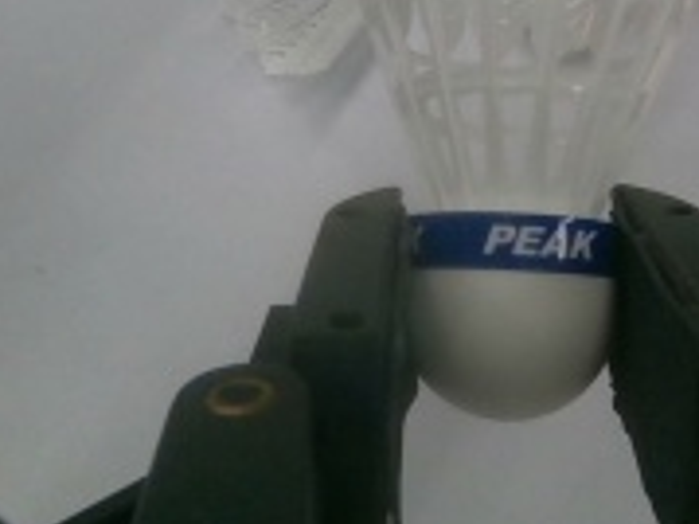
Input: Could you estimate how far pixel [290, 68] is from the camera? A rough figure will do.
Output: around 25 centimeters
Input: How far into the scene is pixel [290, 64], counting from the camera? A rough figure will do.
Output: around 25 centimeters
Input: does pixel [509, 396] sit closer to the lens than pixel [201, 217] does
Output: yes
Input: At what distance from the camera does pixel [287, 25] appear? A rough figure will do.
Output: around 25 centimeters
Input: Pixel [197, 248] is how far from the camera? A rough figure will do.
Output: around 24 centimeters
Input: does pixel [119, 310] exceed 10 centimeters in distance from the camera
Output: yes
